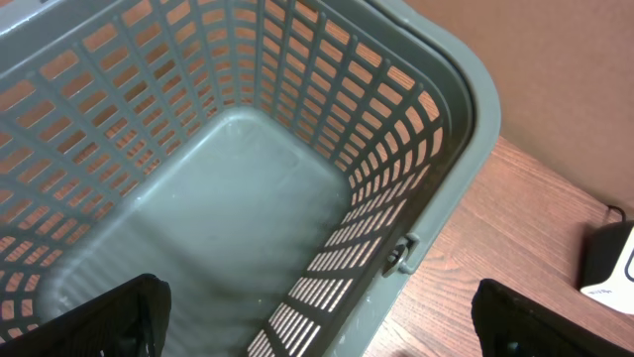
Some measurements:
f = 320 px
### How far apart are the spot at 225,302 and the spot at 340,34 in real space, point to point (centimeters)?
33

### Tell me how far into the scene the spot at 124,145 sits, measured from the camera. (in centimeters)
34

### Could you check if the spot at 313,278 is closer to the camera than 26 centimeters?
No

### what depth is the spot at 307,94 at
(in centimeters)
38

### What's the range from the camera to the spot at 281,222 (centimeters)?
44

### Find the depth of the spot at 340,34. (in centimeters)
29

